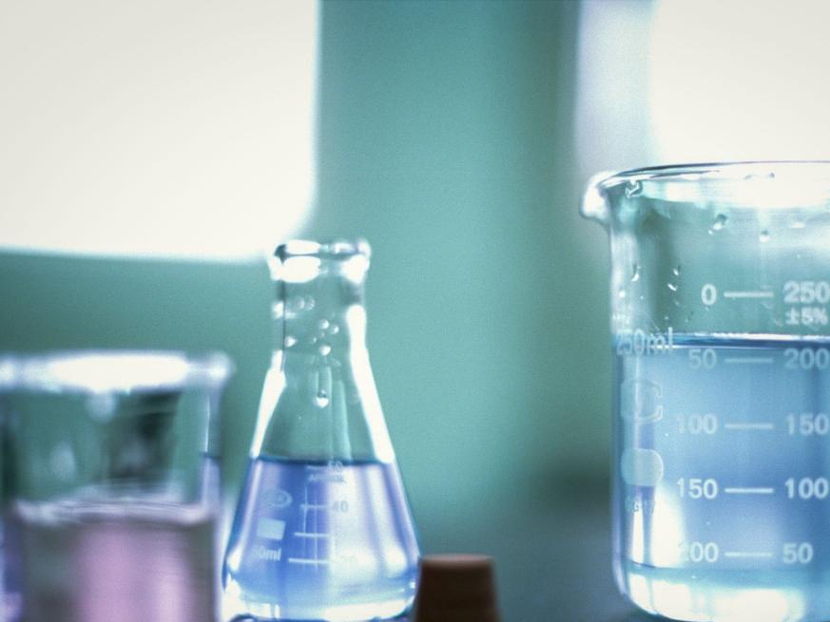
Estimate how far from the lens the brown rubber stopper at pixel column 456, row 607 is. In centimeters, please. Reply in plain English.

The brown rubber stopper at pixel column 456, row 607 has a depth from the camera of 41.1 cm.

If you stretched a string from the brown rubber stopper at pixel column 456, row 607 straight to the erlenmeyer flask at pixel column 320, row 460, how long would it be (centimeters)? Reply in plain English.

The segment joining the brown rubber stopper at pixel column 456, row 607 and the erlenmeyer flask at pixel column 320, row 460 has a length of 4.9 cm.

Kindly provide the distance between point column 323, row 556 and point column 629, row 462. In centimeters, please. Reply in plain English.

The 3D distance between point column 323, row 556 and point column 629, row 462 comes to 7.1 cm.

